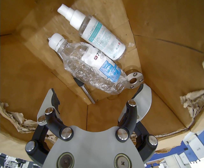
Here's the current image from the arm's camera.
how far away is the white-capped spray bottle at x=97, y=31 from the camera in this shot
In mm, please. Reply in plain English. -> Roughly 131mm from the viewpoint.
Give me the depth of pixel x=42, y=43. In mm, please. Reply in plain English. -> 168mm from the camera.
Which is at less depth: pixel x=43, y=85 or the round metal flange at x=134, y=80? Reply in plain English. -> It looks like pixel x=43, y=85 is nearer.
